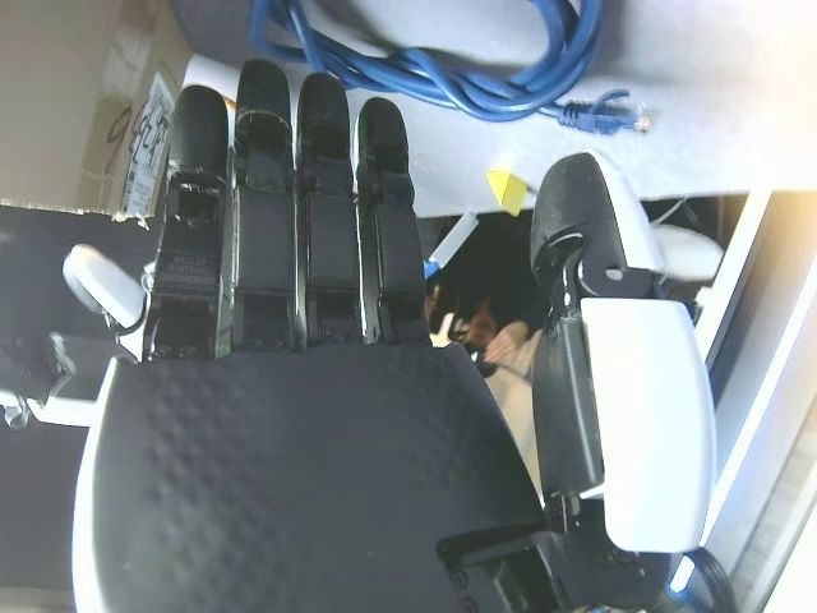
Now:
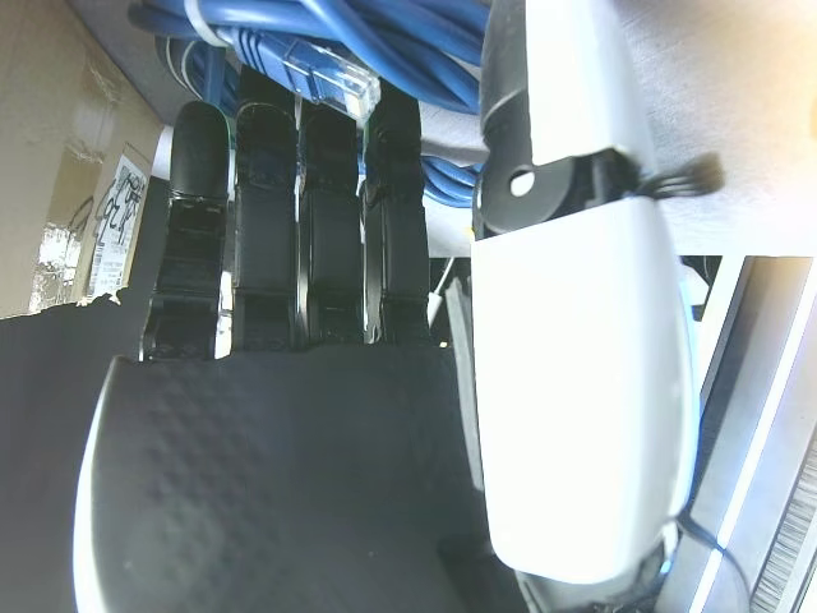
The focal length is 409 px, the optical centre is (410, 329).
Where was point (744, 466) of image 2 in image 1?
[748, 421]
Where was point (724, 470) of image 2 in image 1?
[727, 425]
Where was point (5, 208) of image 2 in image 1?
[59, 98]
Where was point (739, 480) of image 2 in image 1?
[742, 434]
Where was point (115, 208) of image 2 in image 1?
[148, 128]
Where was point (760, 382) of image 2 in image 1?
[768, 340]
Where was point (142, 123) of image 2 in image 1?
[175, 44]
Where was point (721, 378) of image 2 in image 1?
[730, 337]
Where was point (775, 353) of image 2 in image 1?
[786, 312]
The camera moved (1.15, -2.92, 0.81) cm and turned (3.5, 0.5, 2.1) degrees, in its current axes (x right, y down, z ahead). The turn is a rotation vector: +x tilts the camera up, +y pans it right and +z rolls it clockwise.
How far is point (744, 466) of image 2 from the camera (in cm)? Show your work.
Same point in image 1: (748, 421)
Lens distortion: too large to triangulate
Depth: about 36.2 cm
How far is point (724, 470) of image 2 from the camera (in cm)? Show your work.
Same point in image 1: (727, 425)
Lens distortion: too large to triangulate
Depth: about 37.5 cm
